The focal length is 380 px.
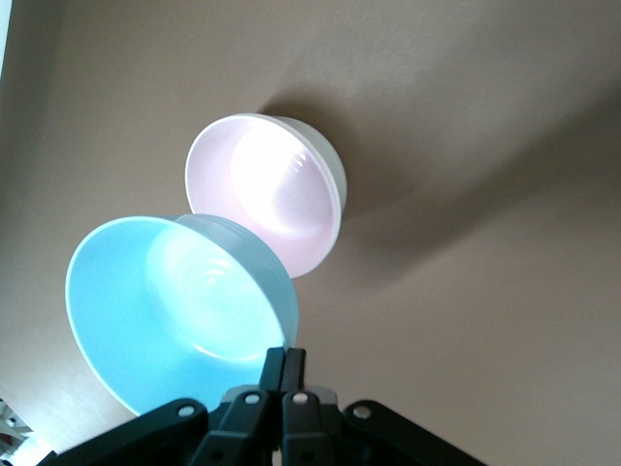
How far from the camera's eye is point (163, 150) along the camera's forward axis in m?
0.346

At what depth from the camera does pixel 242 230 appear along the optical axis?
0.554 feet

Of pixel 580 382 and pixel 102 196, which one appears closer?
pixel 580 382

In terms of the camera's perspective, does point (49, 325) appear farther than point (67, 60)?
Yes

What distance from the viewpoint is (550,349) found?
269 mm

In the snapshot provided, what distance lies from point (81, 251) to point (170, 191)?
20.4 centimetres

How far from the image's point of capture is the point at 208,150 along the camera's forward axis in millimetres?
273

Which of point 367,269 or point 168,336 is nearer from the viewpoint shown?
point 168,336

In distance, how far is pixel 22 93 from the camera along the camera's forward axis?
1.285ft

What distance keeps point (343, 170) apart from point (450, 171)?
0.073 metres

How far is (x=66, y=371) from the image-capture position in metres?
0.679

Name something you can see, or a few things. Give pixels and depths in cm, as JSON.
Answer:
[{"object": "whitish outer wall", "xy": [330, 180], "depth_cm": 23.8}, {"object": "pink bowl", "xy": [261, 183], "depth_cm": 29.4}]

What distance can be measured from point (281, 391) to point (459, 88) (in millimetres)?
196

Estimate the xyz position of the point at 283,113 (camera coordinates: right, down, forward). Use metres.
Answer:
(-0.022, -0.090, 0.278)

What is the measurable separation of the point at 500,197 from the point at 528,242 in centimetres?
3.5

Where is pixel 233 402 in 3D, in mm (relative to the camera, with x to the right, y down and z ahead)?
(-25, 54, 119)

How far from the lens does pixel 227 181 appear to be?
299 millimetres

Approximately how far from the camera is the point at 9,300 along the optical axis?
64.8cm
